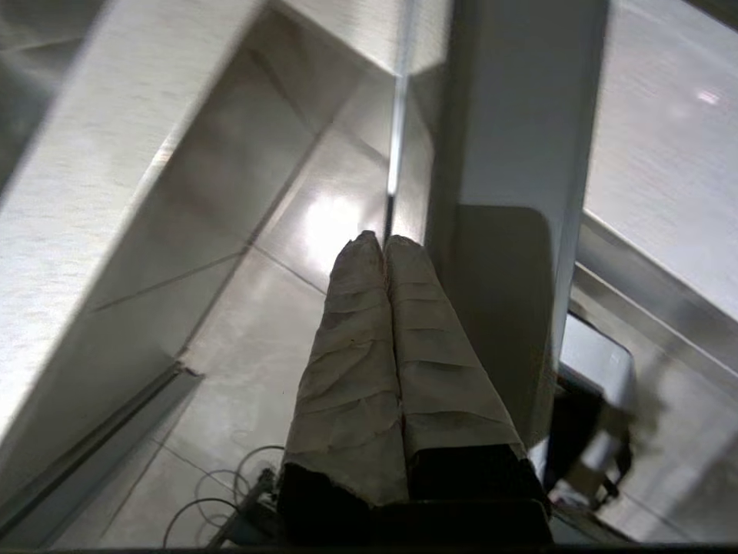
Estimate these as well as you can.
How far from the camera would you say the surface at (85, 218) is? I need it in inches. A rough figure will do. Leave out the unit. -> 16
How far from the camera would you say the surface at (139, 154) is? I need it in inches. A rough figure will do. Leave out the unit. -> 16
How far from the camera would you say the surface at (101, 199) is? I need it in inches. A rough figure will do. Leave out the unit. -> 16
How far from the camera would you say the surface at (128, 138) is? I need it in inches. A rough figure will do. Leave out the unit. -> 16
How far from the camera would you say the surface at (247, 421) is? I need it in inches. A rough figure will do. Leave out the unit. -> 50
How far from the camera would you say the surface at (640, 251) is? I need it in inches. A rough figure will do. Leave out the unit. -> 16
